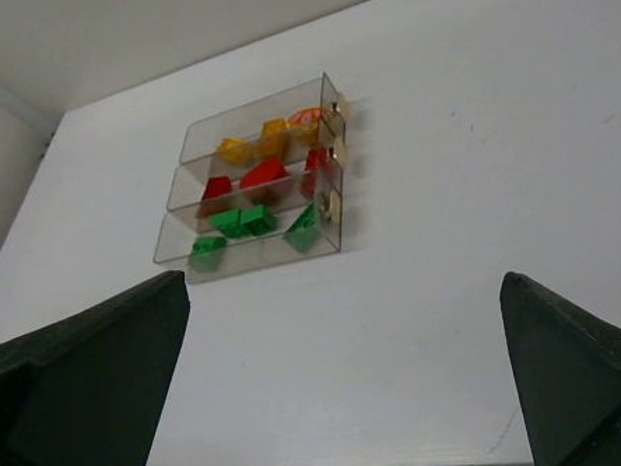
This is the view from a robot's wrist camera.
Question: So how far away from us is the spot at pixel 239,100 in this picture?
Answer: 88.8 cm

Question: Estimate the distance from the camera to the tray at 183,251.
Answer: 75.8 cm

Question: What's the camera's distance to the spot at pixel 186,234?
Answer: 77.0 cm

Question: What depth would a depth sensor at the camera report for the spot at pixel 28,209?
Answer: 103.1 cm

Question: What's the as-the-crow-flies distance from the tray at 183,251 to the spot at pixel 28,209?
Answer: 43.8 cm

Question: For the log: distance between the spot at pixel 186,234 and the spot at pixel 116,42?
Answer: 45.5 cm

